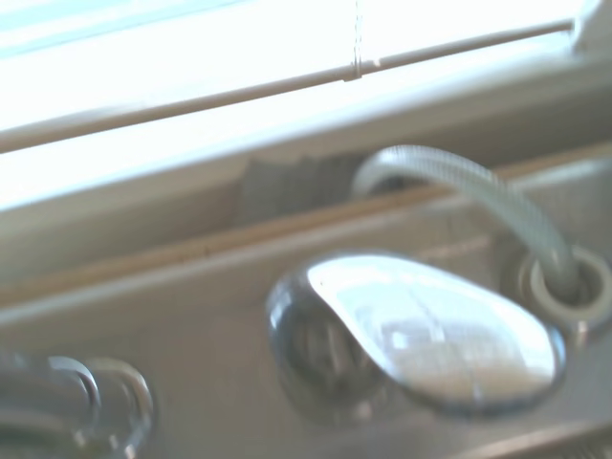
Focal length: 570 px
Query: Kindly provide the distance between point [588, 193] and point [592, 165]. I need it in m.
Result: 0.020 m
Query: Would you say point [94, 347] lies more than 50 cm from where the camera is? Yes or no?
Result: no
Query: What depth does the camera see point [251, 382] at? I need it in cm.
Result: 31.0 cm
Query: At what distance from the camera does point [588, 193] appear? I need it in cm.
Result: 34.2 cm
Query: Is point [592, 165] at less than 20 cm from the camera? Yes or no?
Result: no
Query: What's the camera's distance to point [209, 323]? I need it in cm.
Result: 32.4 cm
